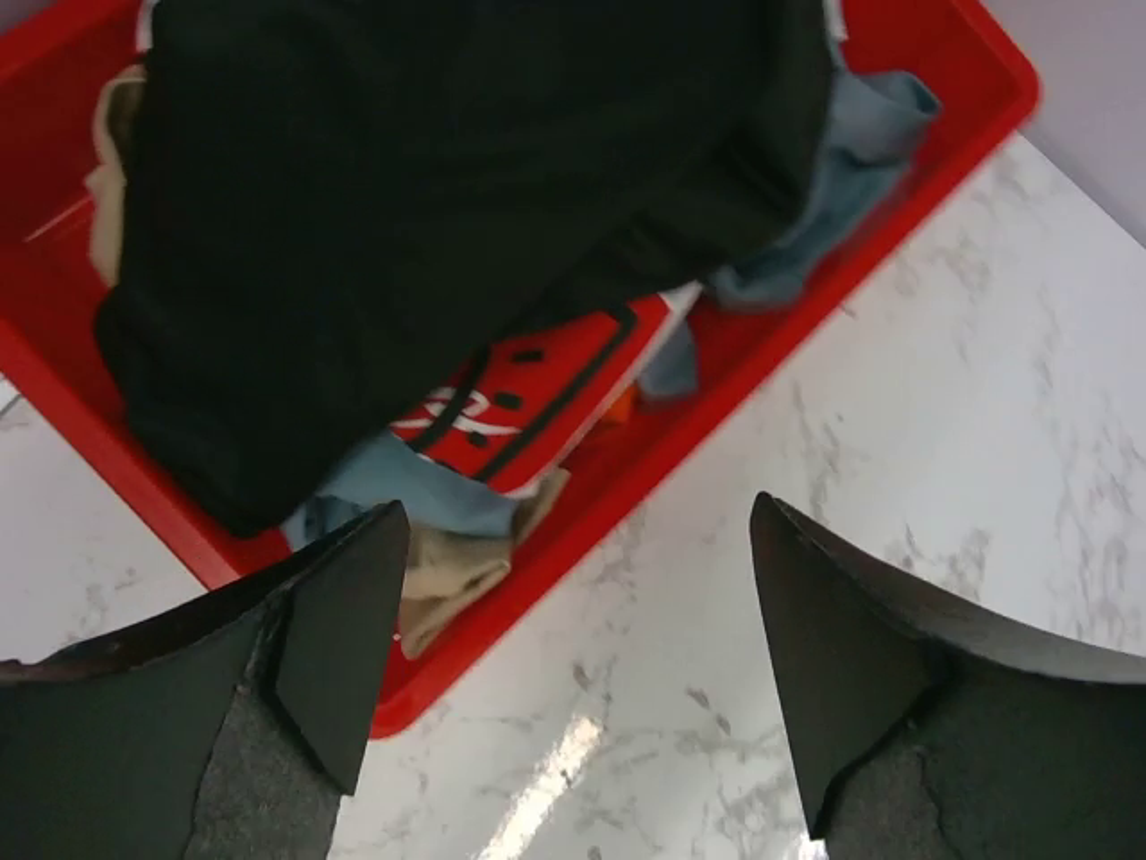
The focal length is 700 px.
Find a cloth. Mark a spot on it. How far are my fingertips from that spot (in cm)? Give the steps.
Where the fingertips would meet: at (575, 521), depth: about 14.9 cm
Cloth: at (376, 189), depth: about 21.4 cm
Ahead = object depth - fingertip depth = 21.4 - 14.9 = 6.5 cm
Right of the fingertips: about -6.1 cm
Down from the fingertips: about -9.3 cm
Straight-line distance = sqrt(ahead^2 + right^2 + down^2) = sqrt(6.5^2 + (-6.1)^2 + (-9.3)^2) = 12.9 cm
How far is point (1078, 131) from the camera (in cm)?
41.3
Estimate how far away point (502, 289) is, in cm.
22.4
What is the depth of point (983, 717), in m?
0.064
